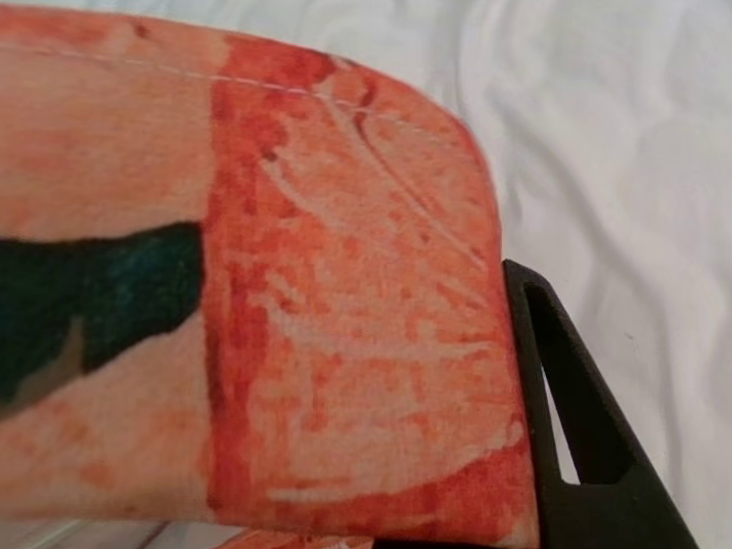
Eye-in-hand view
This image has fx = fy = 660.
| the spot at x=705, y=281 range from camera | 0.273 m |
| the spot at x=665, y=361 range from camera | 0.277 m |
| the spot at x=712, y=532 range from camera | 0.261 m |
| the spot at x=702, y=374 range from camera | 0.269 m |
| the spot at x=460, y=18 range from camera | 0.342 m |
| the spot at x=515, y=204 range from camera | 0.315 m |
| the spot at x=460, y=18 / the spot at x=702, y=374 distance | 0.212 m |
